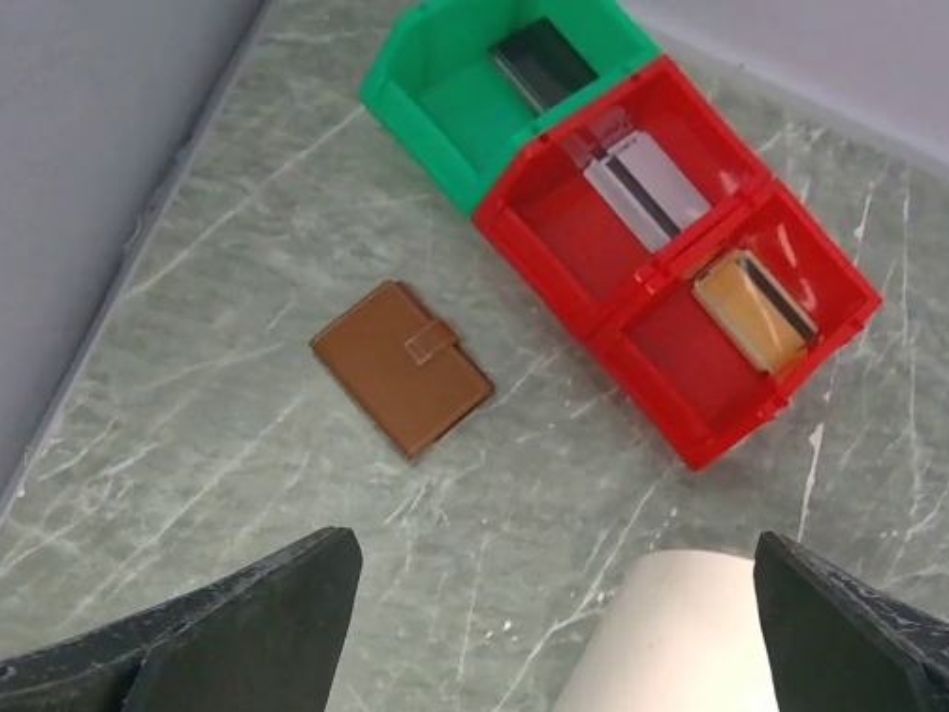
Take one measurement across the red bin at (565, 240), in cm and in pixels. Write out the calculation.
Physical size ~ 18.2 cm
Edges: (520, 272), (710, 109)
Size in the image = sqrt((710 - 520)**2 + (272 - 109)**2) = 250 px
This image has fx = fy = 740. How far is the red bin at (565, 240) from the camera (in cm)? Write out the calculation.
Distance = focal length * physical size / size in the image = 740 * 18.2 / 250 = 53.9 cm
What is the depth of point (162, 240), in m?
0.499
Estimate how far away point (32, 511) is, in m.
0.445
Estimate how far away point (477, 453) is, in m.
0.515
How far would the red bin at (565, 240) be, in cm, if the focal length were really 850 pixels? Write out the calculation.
Distance = focal length * physical size / size in the image = 850 * 18.2 / 250 = 61.9 cm
